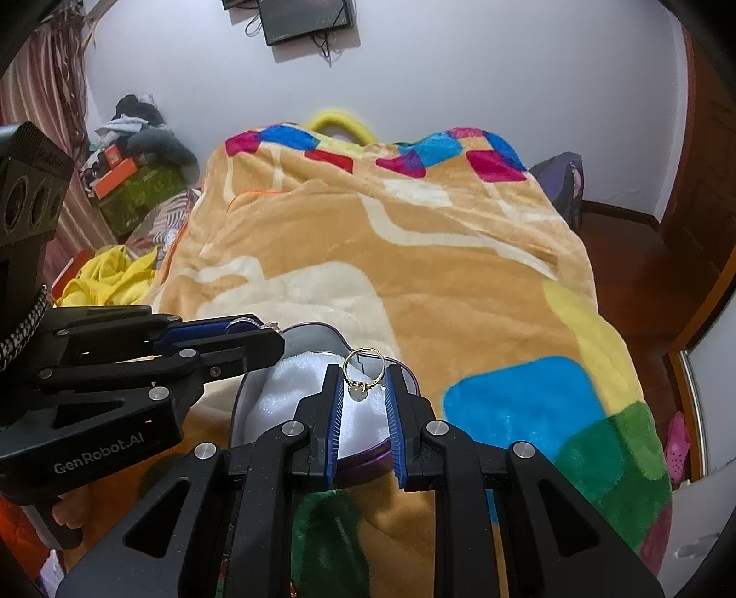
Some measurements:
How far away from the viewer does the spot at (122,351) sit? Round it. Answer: 10 cm, roughly.
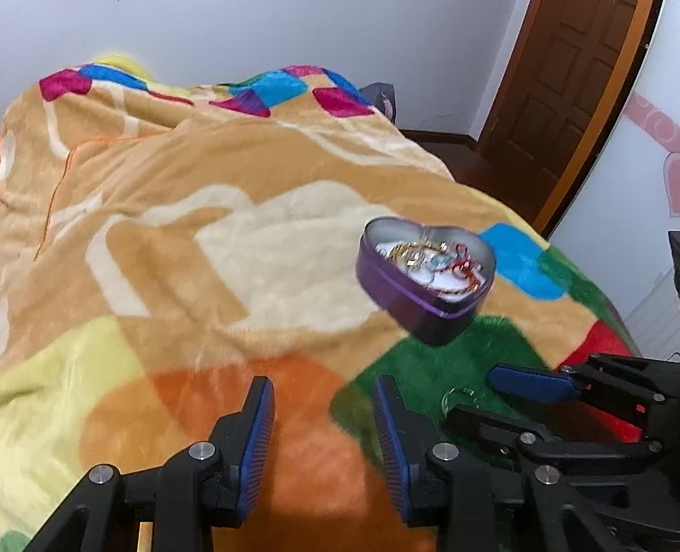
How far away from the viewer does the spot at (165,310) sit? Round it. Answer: 18 cm, roughly.
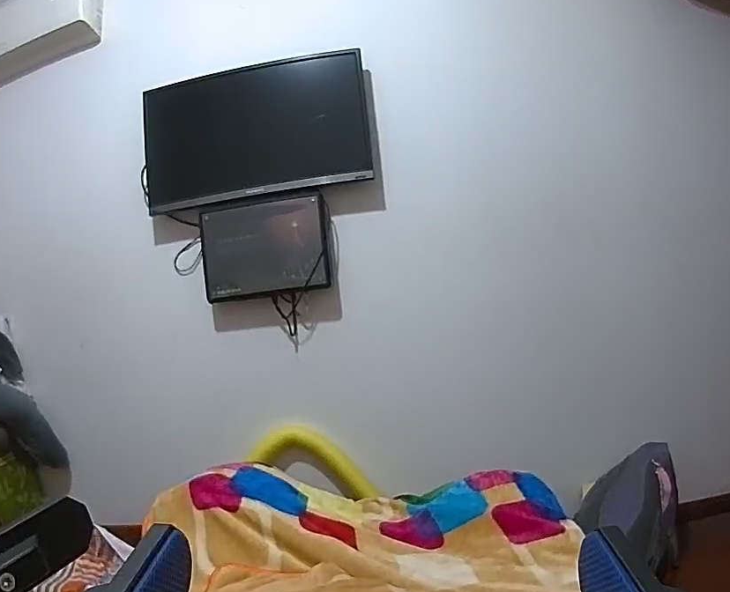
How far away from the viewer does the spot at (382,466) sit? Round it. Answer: 170 cm, roughly.
